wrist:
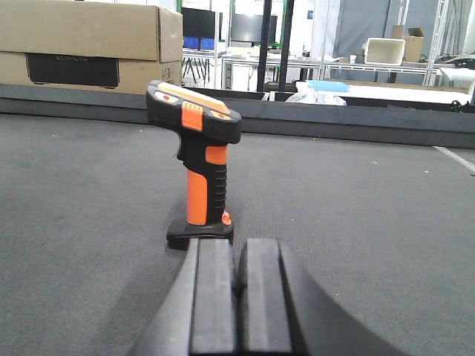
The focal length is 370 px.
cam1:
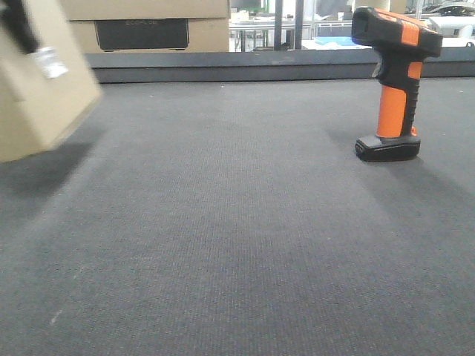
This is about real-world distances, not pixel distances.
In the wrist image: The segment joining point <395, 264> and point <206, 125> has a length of 26.2 cm.
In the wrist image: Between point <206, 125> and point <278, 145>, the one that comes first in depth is point <206, 125>.
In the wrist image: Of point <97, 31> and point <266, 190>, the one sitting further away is point <97, 31>.
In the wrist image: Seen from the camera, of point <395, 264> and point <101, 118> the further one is point <101, 118>.
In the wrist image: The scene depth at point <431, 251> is 44.9 cm.
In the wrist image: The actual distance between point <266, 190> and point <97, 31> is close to 64.4 cm.
